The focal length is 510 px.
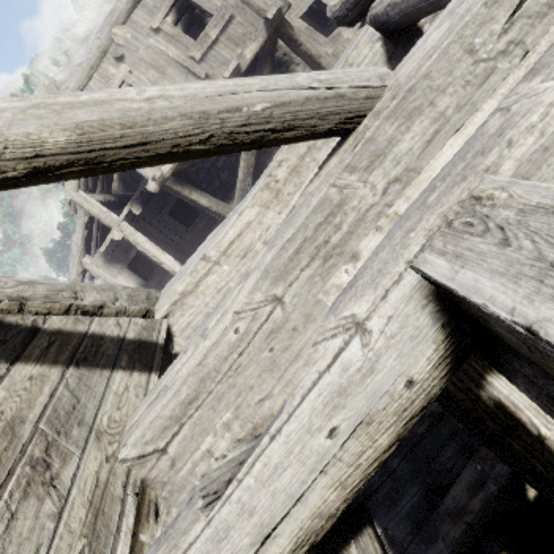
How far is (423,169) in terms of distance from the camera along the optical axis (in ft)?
10.5

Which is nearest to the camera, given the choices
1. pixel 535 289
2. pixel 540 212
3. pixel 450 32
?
pixel 535 289

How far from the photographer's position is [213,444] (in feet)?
11.7

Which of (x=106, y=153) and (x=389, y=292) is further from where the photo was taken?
(x=106, y=153)

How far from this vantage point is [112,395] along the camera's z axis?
4049 millimetres

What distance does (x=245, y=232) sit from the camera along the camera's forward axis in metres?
5.80

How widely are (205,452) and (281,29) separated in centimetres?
1011

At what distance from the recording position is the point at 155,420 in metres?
3.46

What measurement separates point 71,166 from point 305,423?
1.63 m

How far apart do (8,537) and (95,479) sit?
733 millimetres

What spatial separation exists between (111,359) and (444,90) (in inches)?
132

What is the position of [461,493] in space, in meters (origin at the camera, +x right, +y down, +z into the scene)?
(1.62, 1.91, 5.37)

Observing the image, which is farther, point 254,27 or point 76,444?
point 254,27

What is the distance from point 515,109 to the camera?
1.74m

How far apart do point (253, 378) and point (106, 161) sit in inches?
68.8

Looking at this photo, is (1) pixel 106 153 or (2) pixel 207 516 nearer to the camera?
(2) pixel 207 516

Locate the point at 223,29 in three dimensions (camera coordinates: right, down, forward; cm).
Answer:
(-120, -564, 1072)

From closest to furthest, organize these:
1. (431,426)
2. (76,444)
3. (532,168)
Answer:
(532,168) → (76,444) → (431,426)

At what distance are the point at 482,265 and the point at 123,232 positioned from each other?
13645 millimetres

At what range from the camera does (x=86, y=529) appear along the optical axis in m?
2.92

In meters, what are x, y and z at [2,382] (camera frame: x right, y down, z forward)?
(-1.83, 0.70, 3.27)

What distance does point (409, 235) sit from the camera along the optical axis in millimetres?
1833

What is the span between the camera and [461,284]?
155 cm
